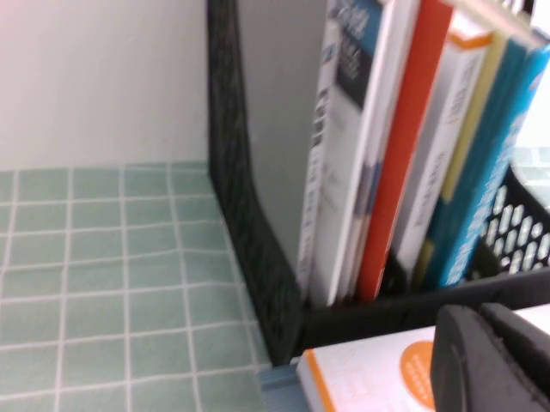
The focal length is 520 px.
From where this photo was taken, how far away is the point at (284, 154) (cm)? It's about 32.6 centimetres away.
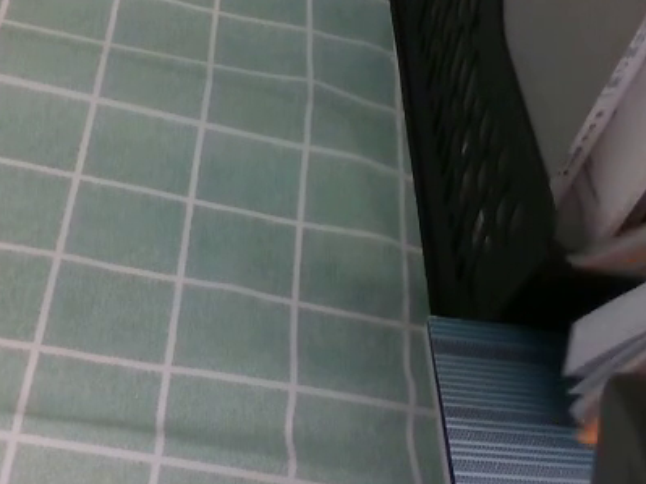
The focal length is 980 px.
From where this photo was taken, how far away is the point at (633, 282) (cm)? It's about 35.0 centimetres away.
